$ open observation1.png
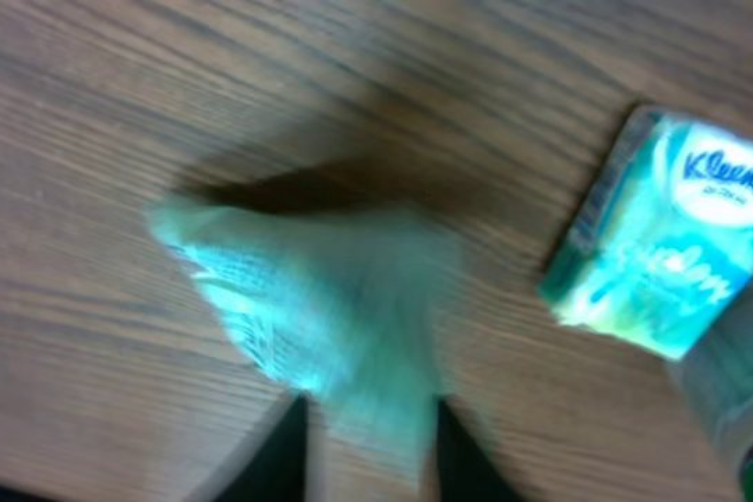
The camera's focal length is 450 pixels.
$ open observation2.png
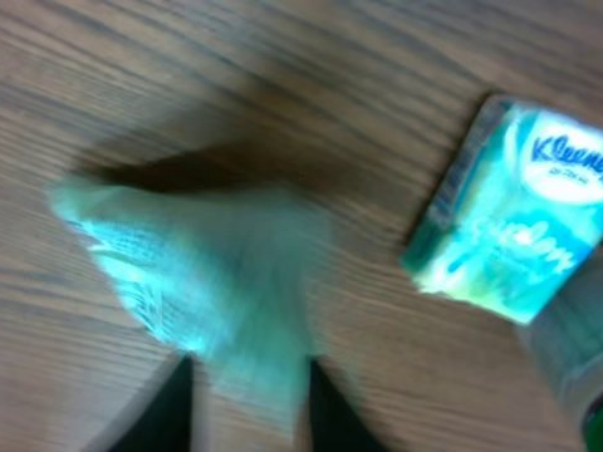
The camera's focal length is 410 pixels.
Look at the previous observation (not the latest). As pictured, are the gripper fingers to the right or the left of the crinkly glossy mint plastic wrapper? Left.
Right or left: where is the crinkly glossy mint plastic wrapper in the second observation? Right.
